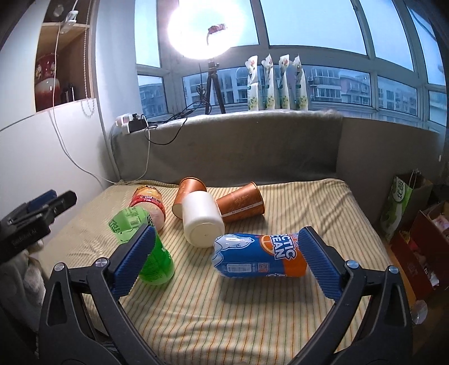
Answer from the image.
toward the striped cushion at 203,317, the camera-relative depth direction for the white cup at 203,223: closer
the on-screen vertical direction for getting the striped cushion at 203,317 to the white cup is up
